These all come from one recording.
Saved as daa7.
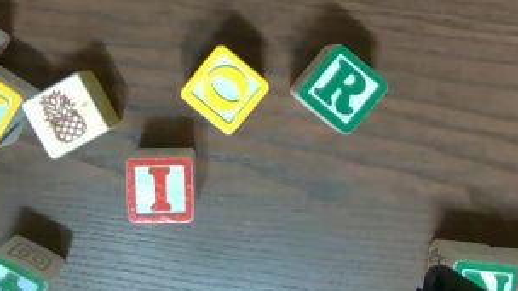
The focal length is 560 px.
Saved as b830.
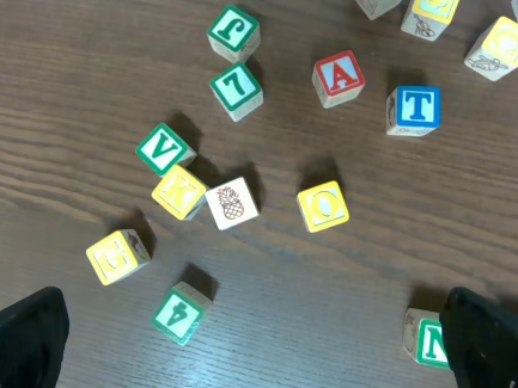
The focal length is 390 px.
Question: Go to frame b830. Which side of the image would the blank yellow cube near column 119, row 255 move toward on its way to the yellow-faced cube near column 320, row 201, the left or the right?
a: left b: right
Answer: b

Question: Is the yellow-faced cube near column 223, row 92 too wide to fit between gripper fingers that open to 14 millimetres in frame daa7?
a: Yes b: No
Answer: a

